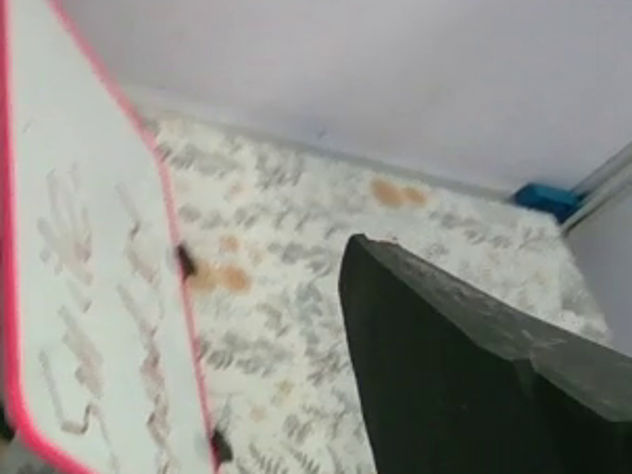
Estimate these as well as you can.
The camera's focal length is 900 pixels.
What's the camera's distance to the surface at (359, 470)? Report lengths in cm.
73.7 cm.
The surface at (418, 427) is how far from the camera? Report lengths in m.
0.122 m.
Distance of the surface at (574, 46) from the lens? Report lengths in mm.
953 mm.
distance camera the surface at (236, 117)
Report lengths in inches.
35.6 in.
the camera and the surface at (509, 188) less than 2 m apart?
Yes.
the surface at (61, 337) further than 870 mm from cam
No.
